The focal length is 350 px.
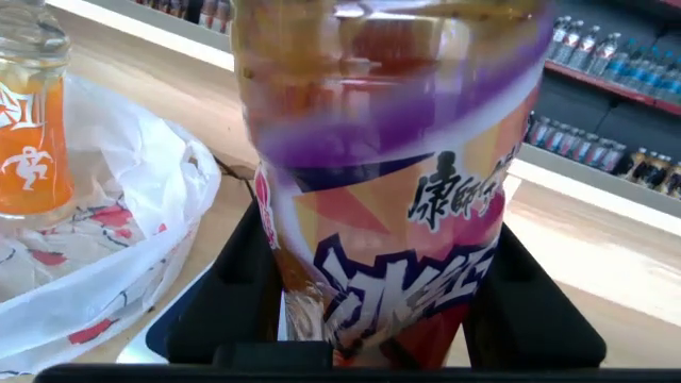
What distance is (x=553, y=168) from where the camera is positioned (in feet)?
1.292

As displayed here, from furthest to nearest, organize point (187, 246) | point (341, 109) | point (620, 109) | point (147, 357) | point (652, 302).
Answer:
1. point (620, 109)
2. point (652, 302)
3. point (187, 246)
4. point (147, 357)
5. point (341, 109)

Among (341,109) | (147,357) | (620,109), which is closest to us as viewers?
(341,109)

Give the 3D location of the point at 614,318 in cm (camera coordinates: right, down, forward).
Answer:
(39.3, 17.5, 49.5)

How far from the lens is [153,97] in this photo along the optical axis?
0.564 metres

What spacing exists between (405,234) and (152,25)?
0.485 metres

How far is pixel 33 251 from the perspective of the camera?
30.2 centimetres

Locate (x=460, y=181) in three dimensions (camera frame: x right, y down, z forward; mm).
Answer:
(23, -2, 67)

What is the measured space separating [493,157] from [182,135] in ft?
1.317

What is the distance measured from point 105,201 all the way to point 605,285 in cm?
67.7

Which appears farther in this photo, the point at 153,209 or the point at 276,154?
the point at 153,209

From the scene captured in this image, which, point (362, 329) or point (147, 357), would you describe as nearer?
point (362, 329)

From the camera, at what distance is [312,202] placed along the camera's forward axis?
0.070 metres

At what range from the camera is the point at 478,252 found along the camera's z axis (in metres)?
0.077

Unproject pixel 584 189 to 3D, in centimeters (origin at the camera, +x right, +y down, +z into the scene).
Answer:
(27.1, -0.5, 38.2)

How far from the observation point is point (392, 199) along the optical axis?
0.066 metres

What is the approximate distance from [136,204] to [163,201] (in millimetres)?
33

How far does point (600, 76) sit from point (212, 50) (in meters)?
1.723

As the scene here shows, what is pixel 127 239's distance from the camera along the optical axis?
345 mm

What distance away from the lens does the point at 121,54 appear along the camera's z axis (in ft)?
1.784

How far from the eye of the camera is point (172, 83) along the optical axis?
54.7cm

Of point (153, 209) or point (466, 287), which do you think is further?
point (153, 209)

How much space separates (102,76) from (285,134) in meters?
0.649
